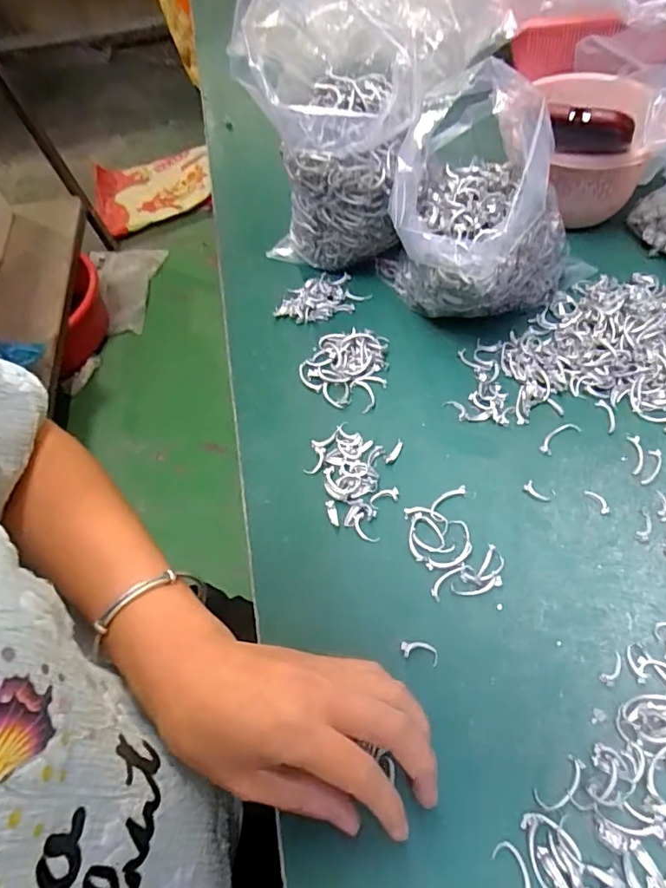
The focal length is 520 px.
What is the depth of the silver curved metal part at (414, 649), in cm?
30.5
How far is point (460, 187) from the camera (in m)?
0.334
